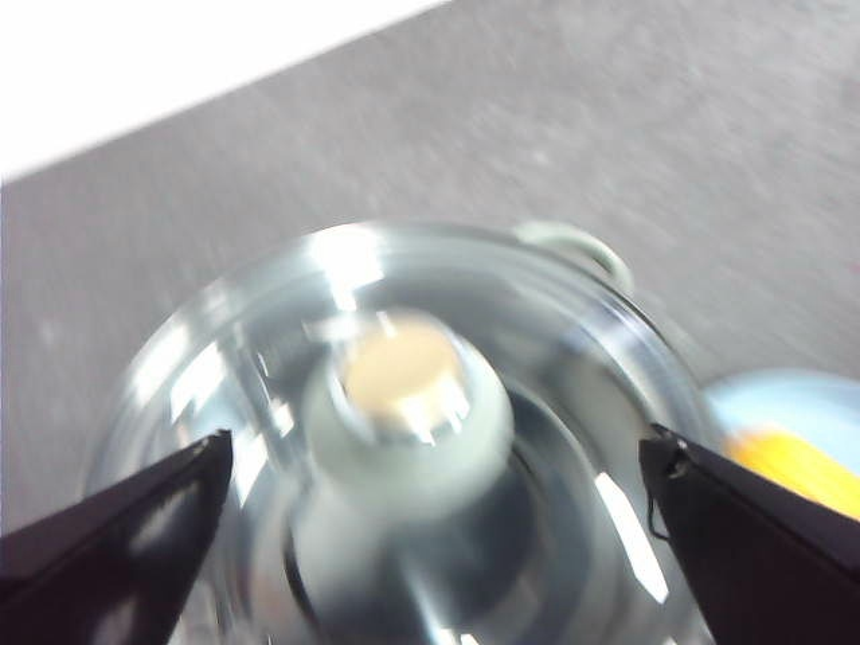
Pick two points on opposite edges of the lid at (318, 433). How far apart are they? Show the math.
Actual size ≈ 24.6 cm
Edges: (107, 432), (709, 435)
Size in pixels = √((709 - 107)² + (435 - 432)²) = 602 px
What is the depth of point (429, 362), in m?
0.198
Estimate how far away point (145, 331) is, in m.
0.449
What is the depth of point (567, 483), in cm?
31.6
